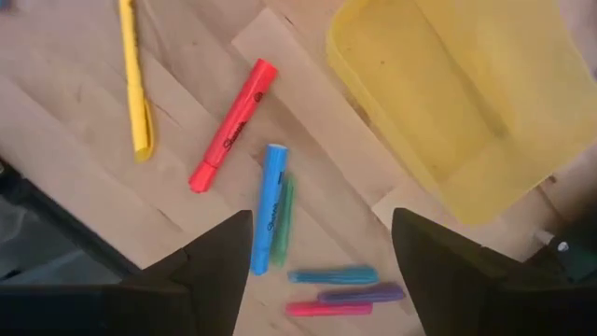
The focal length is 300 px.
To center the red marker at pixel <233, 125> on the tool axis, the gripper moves 6.1 cm to the left and 0.4 cm up.
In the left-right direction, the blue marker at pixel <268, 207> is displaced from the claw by 3.5 cm to the left.
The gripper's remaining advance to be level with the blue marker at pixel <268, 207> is 13.8 cm.
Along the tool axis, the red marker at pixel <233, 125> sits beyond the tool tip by 14.1 cm.
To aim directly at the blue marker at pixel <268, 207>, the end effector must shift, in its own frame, down.
